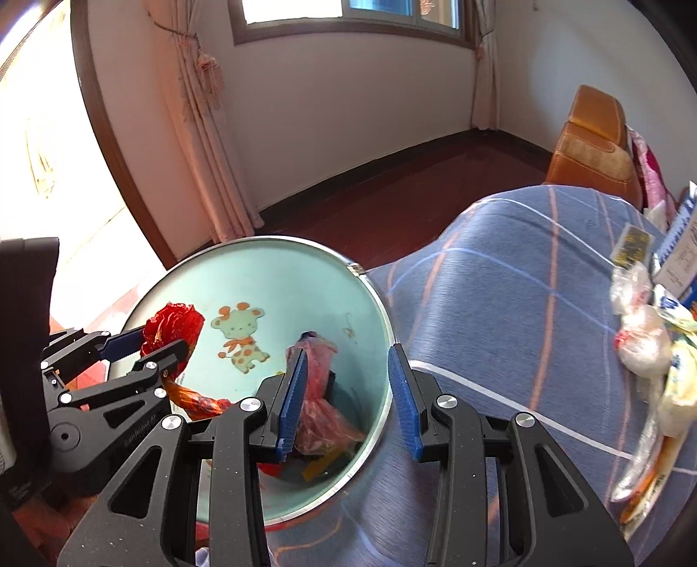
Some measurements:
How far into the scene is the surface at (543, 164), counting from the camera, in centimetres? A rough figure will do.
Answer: Around 169 centimetres.
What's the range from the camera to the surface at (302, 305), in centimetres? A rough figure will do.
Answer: Around 26 centimetres.
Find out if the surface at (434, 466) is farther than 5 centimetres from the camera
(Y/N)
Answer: Y.
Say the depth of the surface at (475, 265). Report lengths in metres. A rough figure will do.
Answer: Around 0.17 metres.
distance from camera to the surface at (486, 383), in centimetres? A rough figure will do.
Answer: Around 12 centimetres.
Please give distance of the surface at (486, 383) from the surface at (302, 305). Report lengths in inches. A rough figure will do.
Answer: Around 7 inches.
